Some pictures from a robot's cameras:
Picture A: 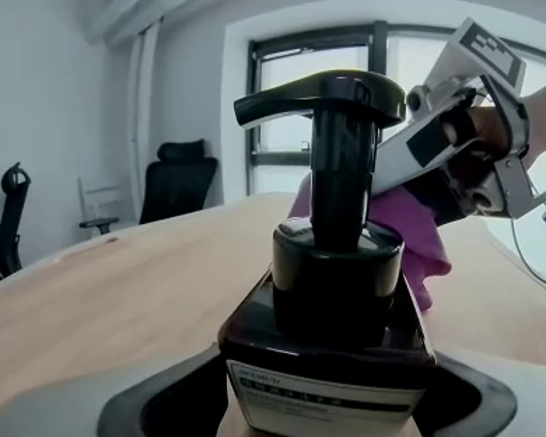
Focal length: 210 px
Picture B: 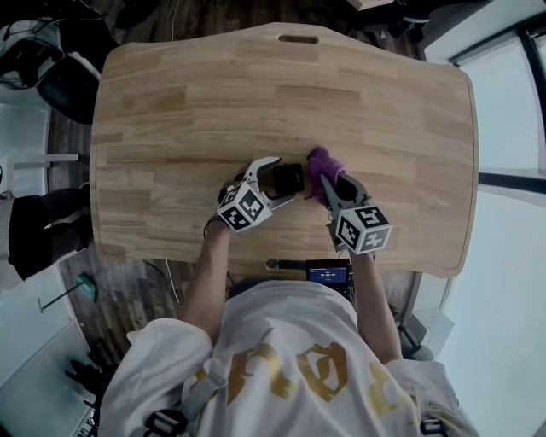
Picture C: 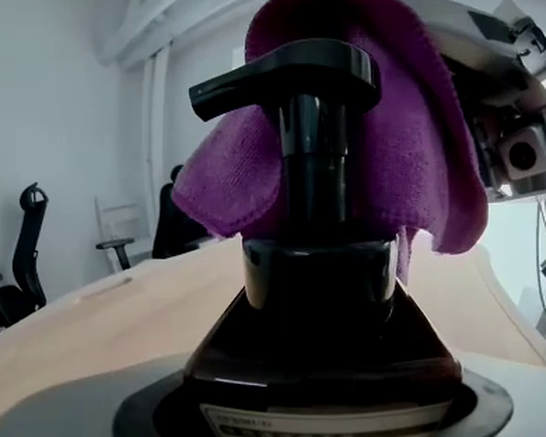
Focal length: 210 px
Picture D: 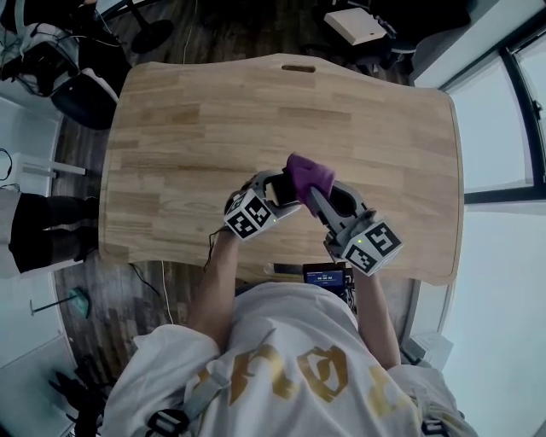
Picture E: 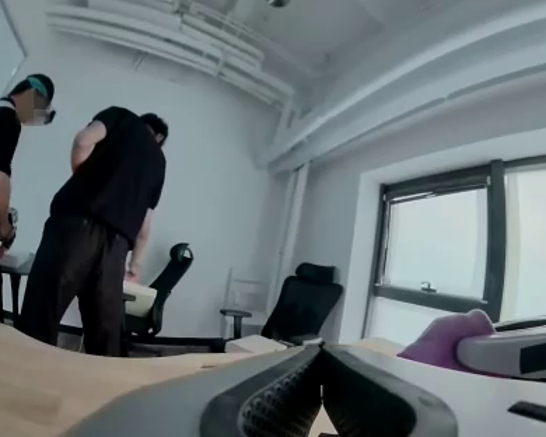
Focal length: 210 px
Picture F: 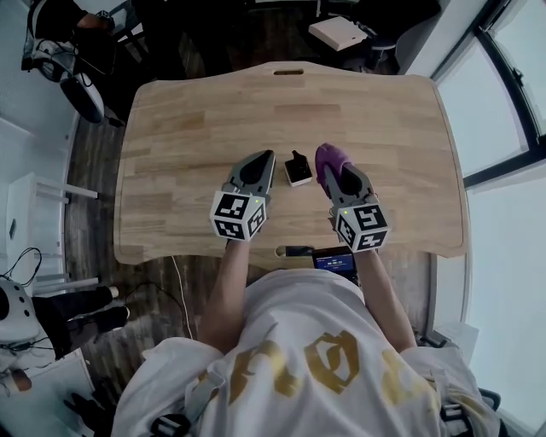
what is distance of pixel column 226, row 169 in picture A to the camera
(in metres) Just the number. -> 1.50
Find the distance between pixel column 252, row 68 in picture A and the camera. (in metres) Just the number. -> 1.47
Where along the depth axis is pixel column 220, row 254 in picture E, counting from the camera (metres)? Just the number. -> 2.12
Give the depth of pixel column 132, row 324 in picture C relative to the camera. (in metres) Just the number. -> 0.26
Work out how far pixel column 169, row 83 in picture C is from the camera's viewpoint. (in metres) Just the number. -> 1.66
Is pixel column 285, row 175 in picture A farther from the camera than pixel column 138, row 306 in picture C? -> Yep.
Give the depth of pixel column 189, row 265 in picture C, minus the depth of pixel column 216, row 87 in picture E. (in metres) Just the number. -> -1.86
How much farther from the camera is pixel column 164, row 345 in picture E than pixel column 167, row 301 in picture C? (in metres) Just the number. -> 1.37
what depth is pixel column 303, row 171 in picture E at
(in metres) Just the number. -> 2.08
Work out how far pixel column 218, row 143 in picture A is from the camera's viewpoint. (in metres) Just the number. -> 1.43
